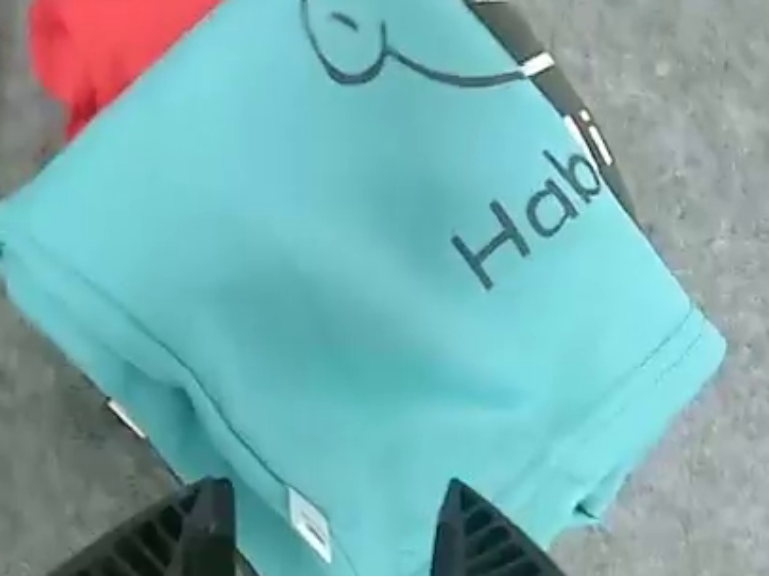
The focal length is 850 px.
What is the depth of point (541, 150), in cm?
22.8
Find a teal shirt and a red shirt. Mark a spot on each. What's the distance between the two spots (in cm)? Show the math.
Teal shirt: at (335, 254), depth: about 19.7 cm
Red shirt: at (136, 17), depth: about 22.2 cm
Offset across the image: about 8.2 cm
Depth offset = 22.2 - 19.7 = 2.5 cm
Distance = sqrt(offset across the image^2 + depth offset^2) = sqrt(8.2^2 + 2.5^2) = 8.6 cm
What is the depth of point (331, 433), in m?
0.194
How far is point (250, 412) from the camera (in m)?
0.185
